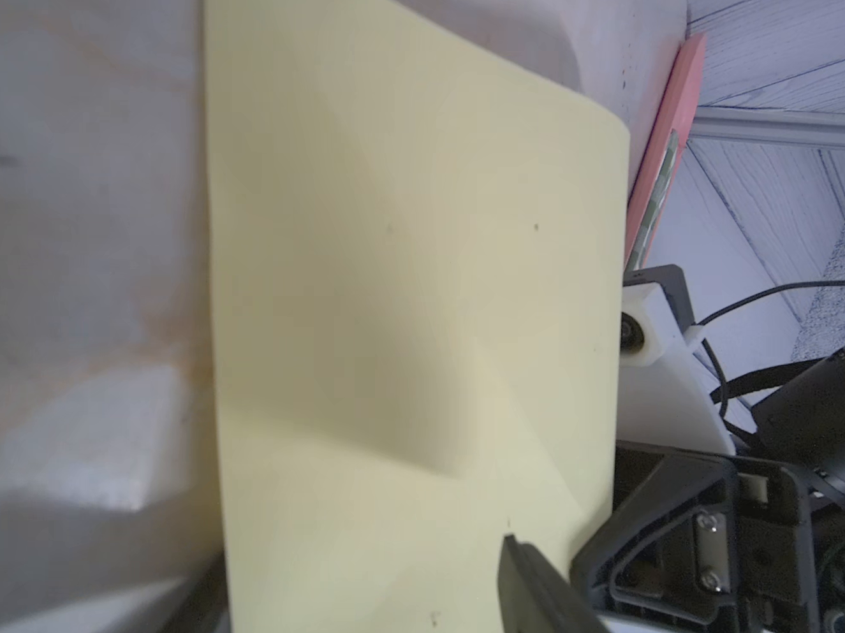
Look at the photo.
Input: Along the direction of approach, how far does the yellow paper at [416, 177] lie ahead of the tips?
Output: 1.1 inches.
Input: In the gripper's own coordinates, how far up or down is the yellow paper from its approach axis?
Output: Up 2.8 inches.
